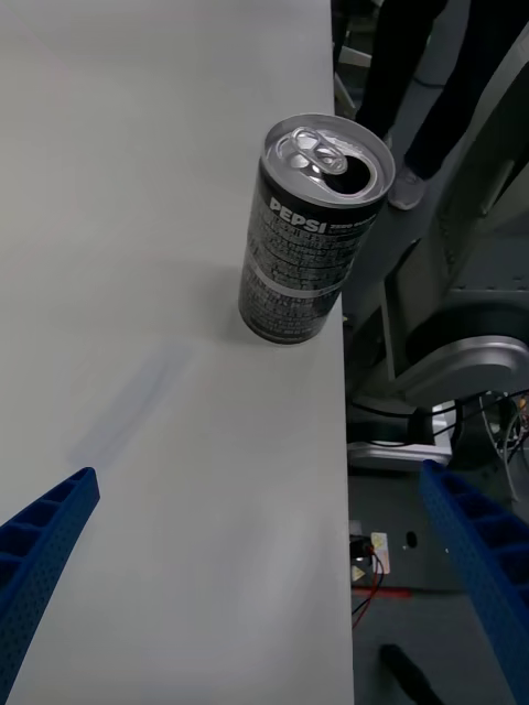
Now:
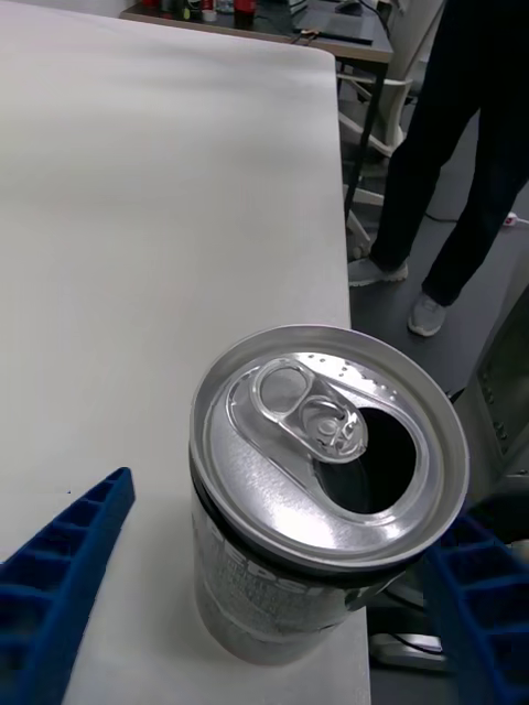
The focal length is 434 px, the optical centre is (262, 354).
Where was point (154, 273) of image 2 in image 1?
[179, 116]
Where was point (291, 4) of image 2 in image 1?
out of view
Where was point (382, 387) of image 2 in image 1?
[355, 147]
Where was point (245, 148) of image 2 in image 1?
out of view
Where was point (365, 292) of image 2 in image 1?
hidden
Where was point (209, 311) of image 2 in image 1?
[227, 146]
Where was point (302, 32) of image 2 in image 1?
out of view
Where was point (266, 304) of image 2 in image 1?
hidden
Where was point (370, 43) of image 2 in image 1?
out of view
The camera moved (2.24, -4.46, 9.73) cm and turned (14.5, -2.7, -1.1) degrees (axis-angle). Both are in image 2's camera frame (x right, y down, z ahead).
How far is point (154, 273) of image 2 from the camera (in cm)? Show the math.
Match in image 1: (179, 116)
Lens distortion: small
Corrected for the turn = (179, 116) rotated by (-14.5, 2.7, 1.1) degrees = (210, 244)
Parallax in x = 210 - 154 = 56 px
Pixels from centre = 210 - 262 = -52 px
Depth = (focal length * move right - pixels from centre * move ahead) / parallax = (434 * 2.24 - (-52) * 9.73) / 56 = (972.16 - (-505.96)) / 56 = 1478.12 / 56 = 26.4 cm
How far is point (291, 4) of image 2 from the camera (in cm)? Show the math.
Match in image 1: out of view, so can't triangulate
Depth by eye: about 152.9 cm
